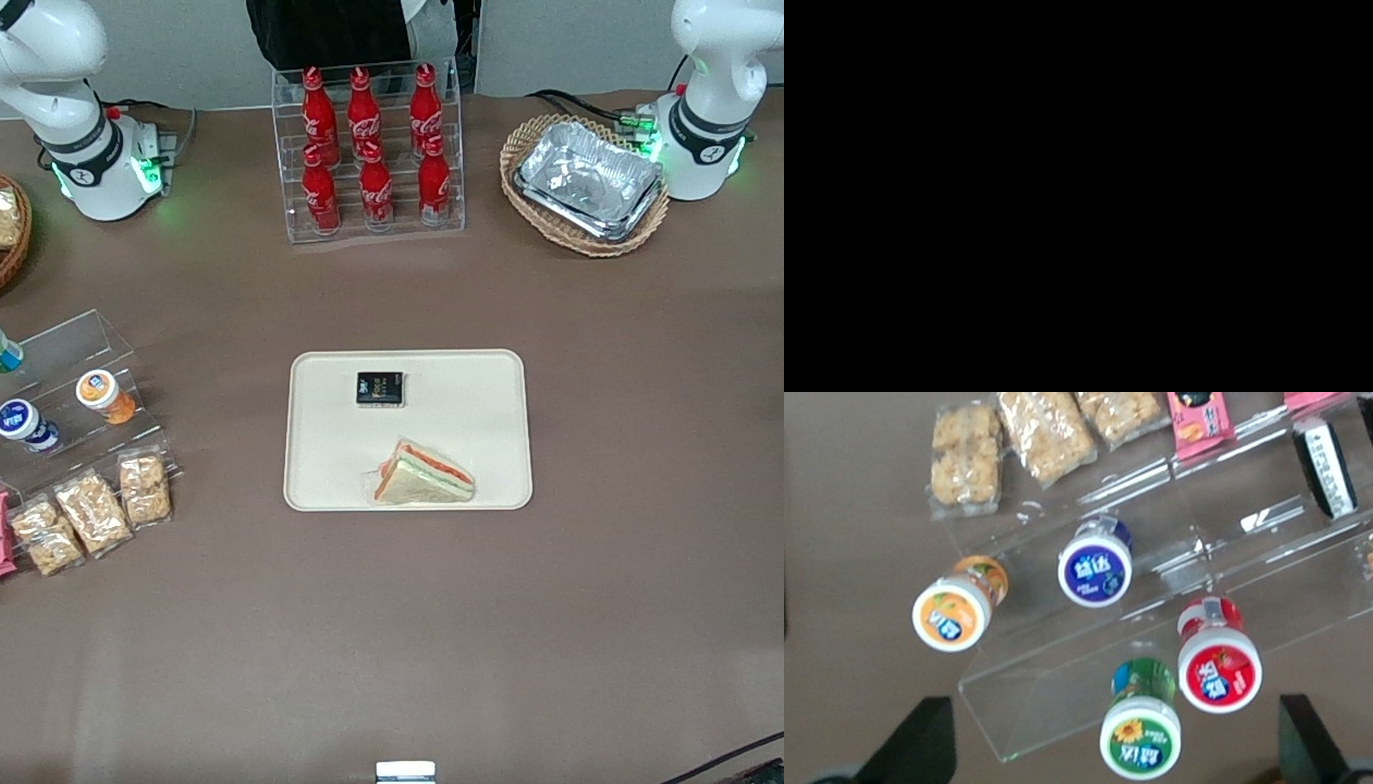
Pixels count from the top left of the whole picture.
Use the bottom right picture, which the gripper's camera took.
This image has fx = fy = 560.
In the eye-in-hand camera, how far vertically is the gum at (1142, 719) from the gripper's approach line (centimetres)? Just 11.4 centimeters down.
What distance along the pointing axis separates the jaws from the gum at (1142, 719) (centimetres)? Something like 20.2 centimeters.
